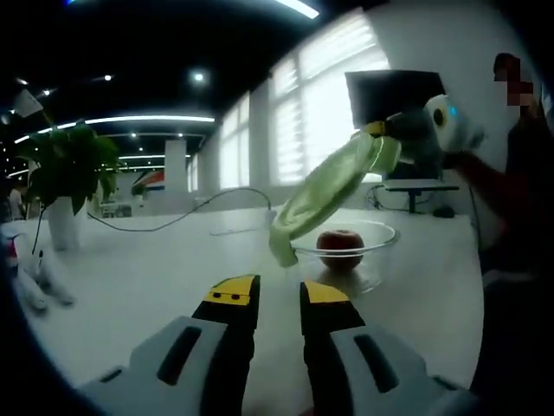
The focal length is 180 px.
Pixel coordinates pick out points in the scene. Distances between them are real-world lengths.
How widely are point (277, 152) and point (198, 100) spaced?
2522 mm

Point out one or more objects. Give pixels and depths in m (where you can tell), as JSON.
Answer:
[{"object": "person", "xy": [524, 156]}, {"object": "thin cable", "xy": [173, 221]}, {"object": "red tomato", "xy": [340, 247]}, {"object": "potted plant", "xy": [65, 172]}, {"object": "round glass container", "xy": [381, 245]}, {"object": "dark monitor", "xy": [398, 95], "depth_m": 0.732}]

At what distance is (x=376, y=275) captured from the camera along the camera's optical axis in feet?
0.70

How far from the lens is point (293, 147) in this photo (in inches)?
81.23

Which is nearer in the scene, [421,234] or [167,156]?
[421,234]

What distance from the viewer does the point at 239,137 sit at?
3.26 metres

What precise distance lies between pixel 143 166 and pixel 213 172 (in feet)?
8.34

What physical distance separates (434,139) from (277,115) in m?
2.37

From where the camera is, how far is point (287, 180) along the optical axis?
2.17 metres

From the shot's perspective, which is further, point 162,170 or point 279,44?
point 162,170

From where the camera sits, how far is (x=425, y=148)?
0.625ft

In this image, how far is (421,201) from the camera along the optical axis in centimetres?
85.9

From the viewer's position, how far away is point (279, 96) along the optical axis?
223.0cm

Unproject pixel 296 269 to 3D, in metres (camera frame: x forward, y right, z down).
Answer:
(0.265, 0.020, 0.103)

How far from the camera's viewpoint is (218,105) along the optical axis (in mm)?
3668

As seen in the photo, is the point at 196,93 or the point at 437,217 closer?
the point at 437,217

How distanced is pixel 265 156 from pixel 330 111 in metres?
1.22

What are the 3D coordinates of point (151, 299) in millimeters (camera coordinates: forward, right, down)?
(148, -154, 114)
